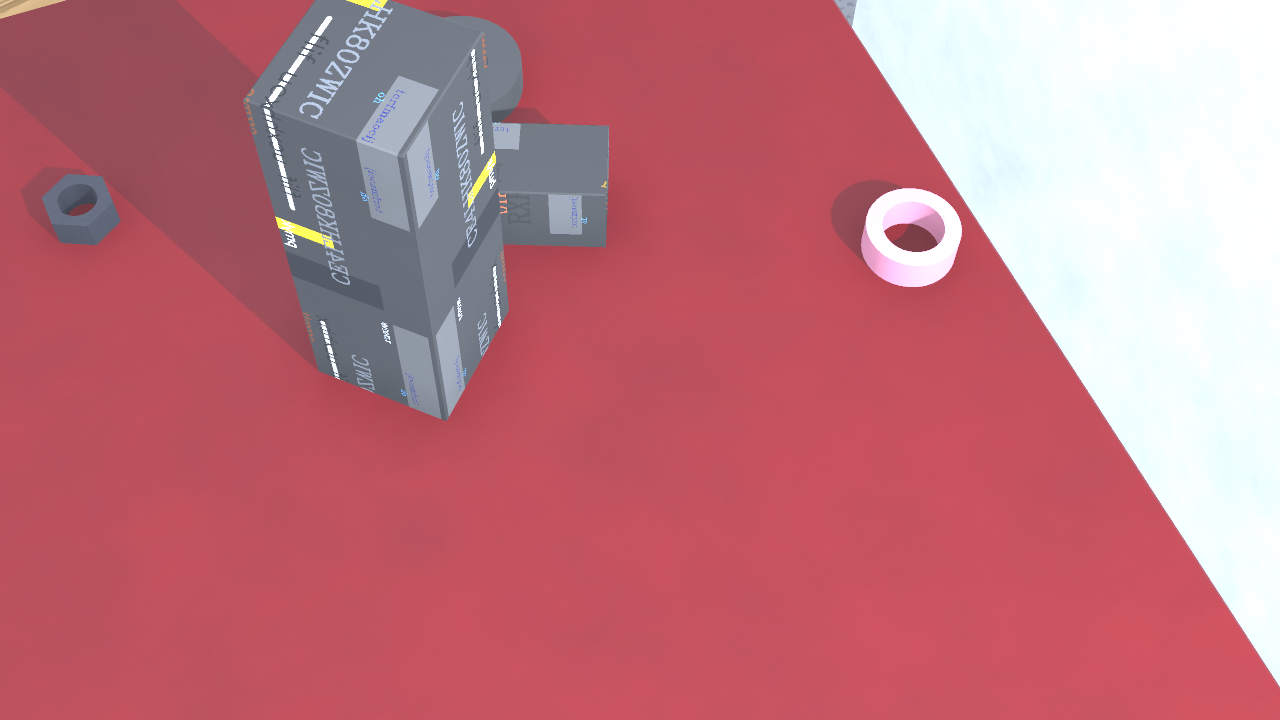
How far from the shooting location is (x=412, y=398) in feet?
2.667

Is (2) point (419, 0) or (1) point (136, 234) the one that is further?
(2) point (419, 0)

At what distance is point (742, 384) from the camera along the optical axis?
0.833 meters

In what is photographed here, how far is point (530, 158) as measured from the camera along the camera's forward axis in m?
0.847

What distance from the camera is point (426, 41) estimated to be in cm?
67.3

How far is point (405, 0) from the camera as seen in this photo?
0.962 metres

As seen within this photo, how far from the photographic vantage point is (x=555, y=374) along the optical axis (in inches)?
32.84

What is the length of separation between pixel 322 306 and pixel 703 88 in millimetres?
272

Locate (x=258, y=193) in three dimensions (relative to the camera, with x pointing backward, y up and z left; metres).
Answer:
(-0.889, 0.088, 0.202)

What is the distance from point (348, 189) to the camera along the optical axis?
0.679m

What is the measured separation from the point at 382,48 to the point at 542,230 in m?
0.207

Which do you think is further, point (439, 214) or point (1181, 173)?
point (1181, 173)

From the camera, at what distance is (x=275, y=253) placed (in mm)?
869

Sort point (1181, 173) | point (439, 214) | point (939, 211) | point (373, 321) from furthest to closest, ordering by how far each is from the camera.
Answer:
1. point (1181, 173)
2. point (939, 211)
3. point (373, 321)
4. point (439, 214)

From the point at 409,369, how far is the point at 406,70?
0.565 ft

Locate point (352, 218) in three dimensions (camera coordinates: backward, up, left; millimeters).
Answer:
(-696, 59, 119)

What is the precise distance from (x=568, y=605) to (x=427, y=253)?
0.585 feet
